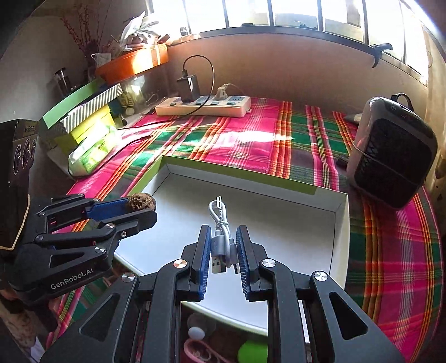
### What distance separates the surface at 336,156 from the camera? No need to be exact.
9in

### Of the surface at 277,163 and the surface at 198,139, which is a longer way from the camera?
the surface at 198,139

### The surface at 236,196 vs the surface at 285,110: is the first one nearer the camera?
yes

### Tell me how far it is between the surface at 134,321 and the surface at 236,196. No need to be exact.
7in

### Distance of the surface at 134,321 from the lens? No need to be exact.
2in

